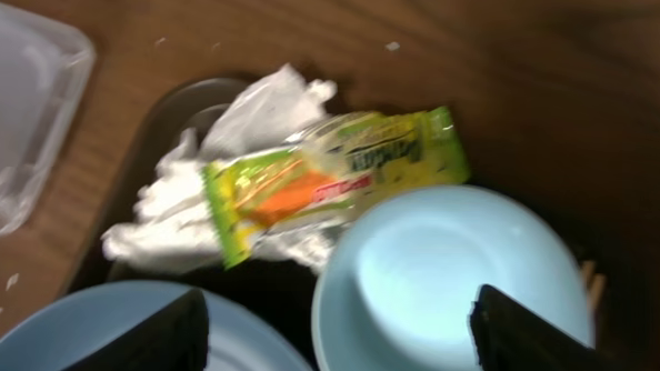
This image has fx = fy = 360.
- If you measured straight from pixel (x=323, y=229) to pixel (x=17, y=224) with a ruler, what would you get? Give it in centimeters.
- Approximately 19.6 centimeters.
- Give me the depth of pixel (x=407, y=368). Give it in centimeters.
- Somewhere near 18.9 centimeters.
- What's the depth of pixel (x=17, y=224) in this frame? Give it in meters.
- The depth is 0.226 meters.
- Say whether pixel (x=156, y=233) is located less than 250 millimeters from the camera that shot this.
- Yes.
